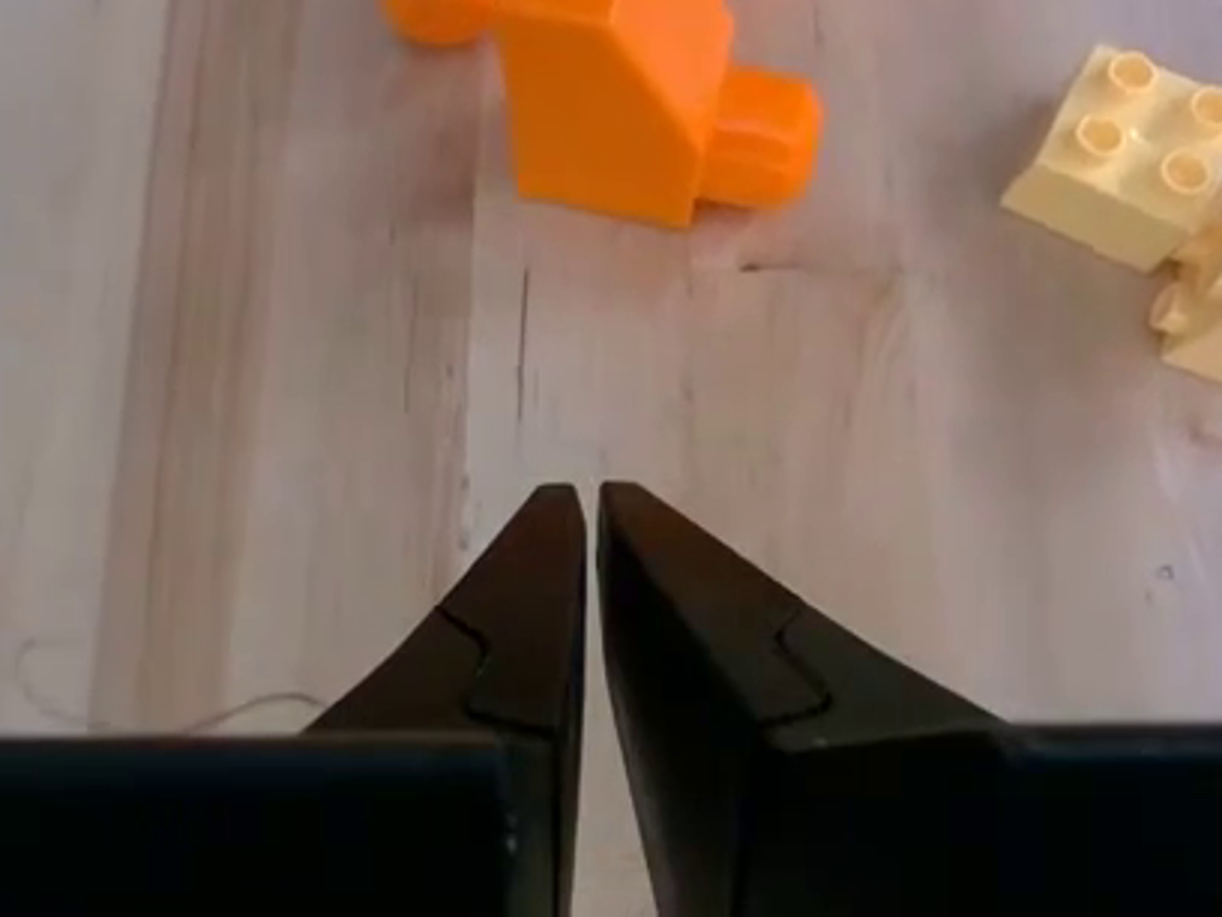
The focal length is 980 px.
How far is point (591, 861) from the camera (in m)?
0.171
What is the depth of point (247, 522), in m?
0.195
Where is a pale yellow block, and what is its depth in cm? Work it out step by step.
Pixel: (1121, 181)
Edges: (1089, 244), (1170, 74)
Span in the image = √((1170 - 1089)² + (244 - 74)²) = 188 px
True span ≈ 3.5 cm
Depth = focal length × true span / span in the image = 980 × 3.5 / 188 = 18.2 cm
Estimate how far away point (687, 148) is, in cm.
17.9
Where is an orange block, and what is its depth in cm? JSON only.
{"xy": [654, 127], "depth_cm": 17.5}
